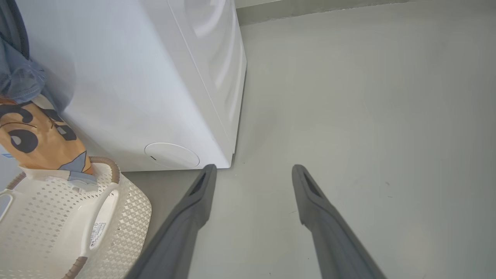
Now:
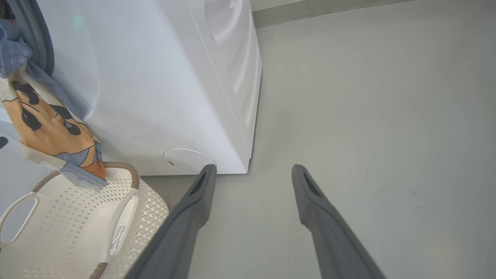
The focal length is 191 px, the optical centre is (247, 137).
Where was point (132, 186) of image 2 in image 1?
[112, 180]
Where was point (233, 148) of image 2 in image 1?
[216, 143]
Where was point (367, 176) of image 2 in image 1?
[344, 169]
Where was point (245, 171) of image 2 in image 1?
[228, 166]
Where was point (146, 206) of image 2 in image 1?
[127, 201]
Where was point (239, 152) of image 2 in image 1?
[221, 146]
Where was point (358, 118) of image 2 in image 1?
[337, 114]
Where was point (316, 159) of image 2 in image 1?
[297, 153]
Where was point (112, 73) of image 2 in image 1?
[90, 65]
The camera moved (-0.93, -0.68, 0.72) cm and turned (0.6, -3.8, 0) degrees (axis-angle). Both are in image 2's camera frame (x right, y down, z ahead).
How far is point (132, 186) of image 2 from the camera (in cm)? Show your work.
Match in image 1: (112, 180)
Lens distortion: small
With the camera's turn undone = (112, 180) rotated by (-0.6, 3.8, 0) degrees = (130, 180)
Parallax in y = 180 - 186 = -6 px, too small to triangulate
Depth by eye ≈ 30.8 cm
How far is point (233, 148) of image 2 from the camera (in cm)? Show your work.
Match in image 1: (216, 143)
Lens distortion: small
With the camera's turn undone = (216, 143) rotated by (-0.6, 3.8, 0) degrees = (229, 145)
Parallax in x = 229 - 233 = -4 px, too small to triangulate
Depth by eye ≈ 33.4 cm
